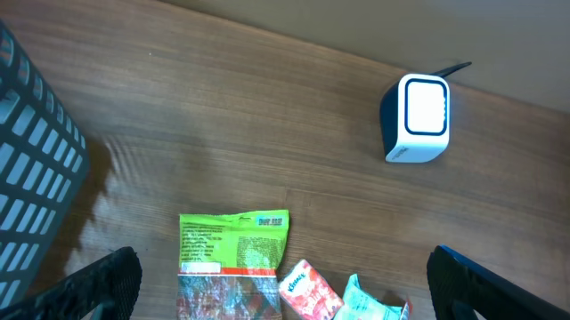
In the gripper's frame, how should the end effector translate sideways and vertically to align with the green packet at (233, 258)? It's 6.4 centimeters to the left and 19.4 centimeters down in the gripper's frame.
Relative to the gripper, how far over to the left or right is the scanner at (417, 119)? 19.6 centimeters to the right, more or less.
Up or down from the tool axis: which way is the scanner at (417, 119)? To aim directly at the scanner at (417, 119), the end effector must shift, in its own frame, down.
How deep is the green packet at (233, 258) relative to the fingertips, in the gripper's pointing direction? About 19.7 centimeters.
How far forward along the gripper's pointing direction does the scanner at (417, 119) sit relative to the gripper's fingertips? 34.2 centimeters along the approach axis.
